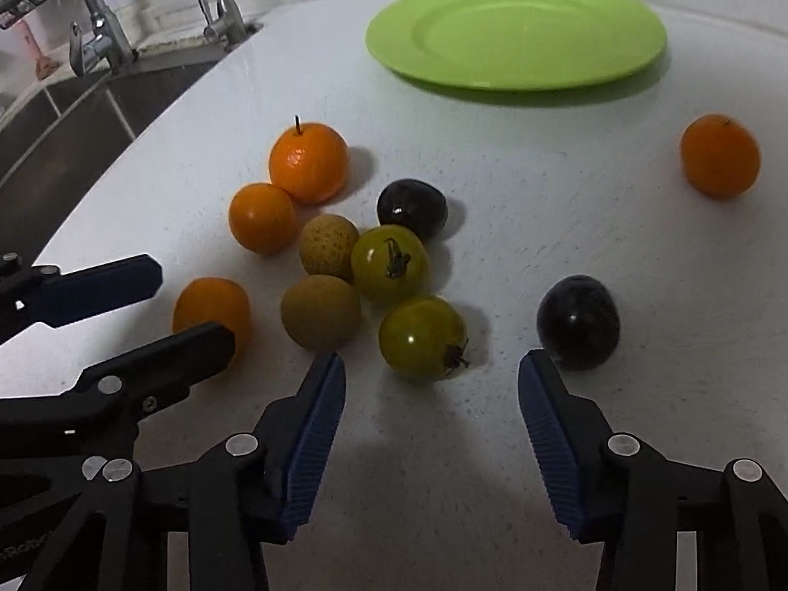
Input: quick check: the green tomato located at (423, 335) or the orange fruit located at (717, 148) closer to cam?
Output: the green tomato
Input: How wide does the green tomato located at (423, 335) measure? Round it. Write numbers in words.
Output: three centimetres
Input: Tell me how far into the scene the round green plate sits, measured from the camera. Round it. Write numbers in words.
Output: thirty centimetres
